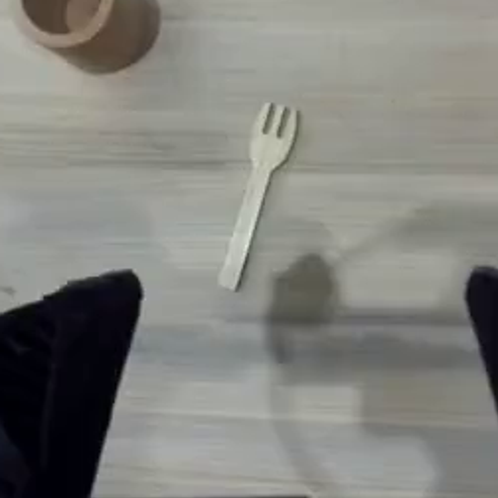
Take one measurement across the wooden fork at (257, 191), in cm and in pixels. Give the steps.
Actual size ~ 11.2 cm
Opposite edges: (229, 289), (282, 105)
Apparent size = sqrt((282 - 229)**2 + (289 - 105)**2) = 191 px
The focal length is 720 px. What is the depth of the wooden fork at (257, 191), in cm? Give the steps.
Distance = focal length * actual size / apparent size = 720 * 11.2 / 191 = 42.2 cm
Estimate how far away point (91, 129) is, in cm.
43.7
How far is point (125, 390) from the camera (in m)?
0.431
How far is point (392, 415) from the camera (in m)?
0.415
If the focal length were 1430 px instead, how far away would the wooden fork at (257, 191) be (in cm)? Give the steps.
Distance = focal length * actual size / apparent size = 1430 * 11.2 / 191 = 83.9 cm
